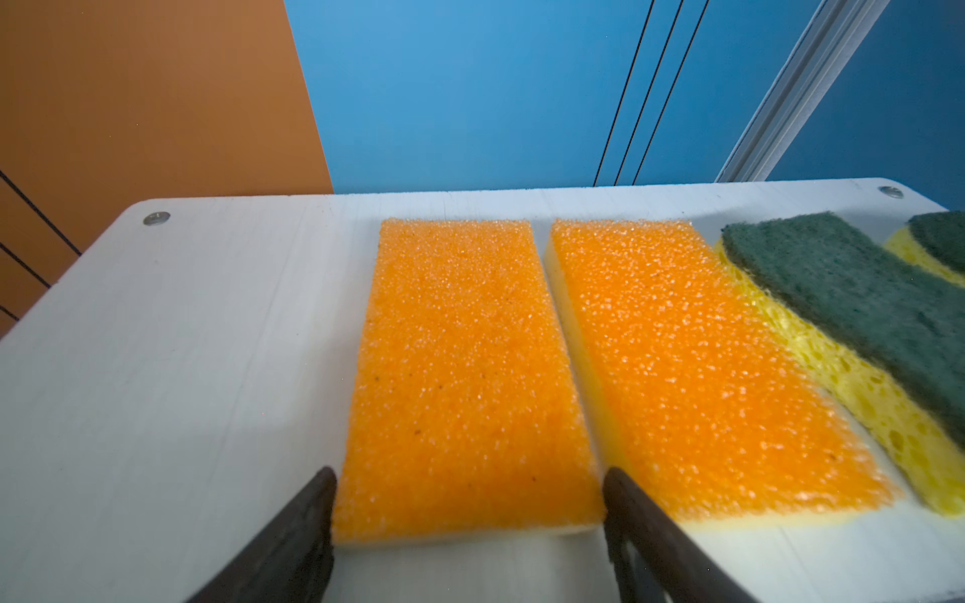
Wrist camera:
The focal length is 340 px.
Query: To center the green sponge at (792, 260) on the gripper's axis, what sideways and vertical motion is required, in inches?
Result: right by 5.5, up by 1.4
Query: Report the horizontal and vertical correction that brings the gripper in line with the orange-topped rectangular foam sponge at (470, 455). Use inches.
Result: right by 0.0, up by 0.6
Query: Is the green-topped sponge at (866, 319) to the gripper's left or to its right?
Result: right
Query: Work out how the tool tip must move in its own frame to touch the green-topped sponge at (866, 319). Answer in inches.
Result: right by 5.7, up by 1.0, forward by 1.6
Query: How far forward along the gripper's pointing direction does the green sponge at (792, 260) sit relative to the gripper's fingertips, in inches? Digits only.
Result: 2.8
